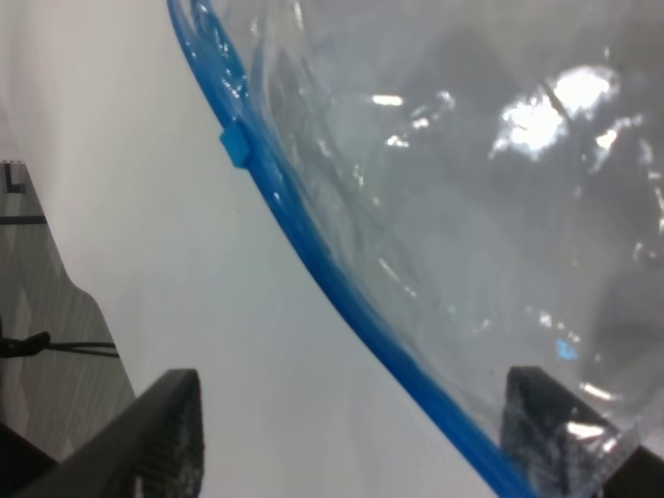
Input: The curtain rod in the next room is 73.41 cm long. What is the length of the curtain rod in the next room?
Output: The curtain rod in the next room is 73.41 cm long.
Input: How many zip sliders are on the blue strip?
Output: Just one
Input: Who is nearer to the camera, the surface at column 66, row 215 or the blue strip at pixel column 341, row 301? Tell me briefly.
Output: The blue strip at pixel column 341, row 301, it seems.
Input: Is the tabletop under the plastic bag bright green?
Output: No, the tabletop is white, not bright green.
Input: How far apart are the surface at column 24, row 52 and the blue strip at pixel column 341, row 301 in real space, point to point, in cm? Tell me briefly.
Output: About 33.3 centimetres.
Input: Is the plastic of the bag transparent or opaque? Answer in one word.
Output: Transparent
